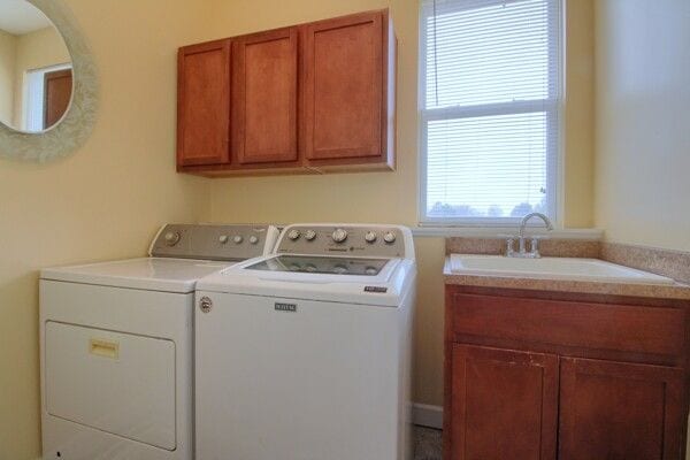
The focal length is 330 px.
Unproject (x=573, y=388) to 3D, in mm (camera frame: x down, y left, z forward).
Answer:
(545, -787, 1141)

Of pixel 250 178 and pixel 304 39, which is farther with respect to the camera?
pixel 250 178

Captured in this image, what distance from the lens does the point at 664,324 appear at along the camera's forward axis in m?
1.05

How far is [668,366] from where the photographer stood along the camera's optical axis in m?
1.05

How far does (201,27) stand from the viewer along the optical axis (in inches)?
87.0

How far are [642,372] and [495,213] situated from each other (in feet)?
3.13

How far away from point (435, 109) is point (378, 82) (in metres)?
0.49

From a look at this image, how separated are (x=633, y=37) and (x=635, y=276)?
1.01 metres

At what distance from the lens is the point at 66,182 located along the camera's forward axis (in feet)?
4.83

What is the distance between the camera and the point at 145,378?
118cm

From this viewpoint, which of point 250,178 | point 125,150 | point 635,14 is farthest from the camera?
point 250,178

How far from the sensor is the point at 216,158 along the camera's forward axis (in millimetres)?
1901

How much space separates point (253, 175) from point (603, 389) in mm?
2019

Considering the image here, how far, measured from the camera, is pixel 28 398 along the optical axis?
1366mm

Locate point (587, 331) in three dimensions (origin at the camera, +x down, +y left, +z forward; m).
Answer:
(0.35, -0.82, 1.12)

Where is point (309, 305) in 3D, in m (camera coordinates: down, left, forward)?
(0.24, 0.11, 1.04)

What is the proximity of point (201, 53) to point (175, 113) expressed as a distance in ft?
1.26

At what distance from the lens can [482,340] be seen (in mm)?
1234

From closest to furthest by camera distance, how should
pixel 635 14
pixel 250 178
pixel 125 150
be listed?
pixel 635 14 → pixel 125 150 → pixel 250 178

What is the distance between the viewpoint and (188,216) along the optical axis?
2145 mm

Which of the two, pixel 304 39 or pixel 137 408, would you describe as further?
pixel 304 39

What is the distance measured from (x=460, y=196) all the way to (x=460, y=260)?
0.50 metres

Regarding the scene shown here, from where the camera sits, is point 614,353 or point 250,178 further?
point 250,178
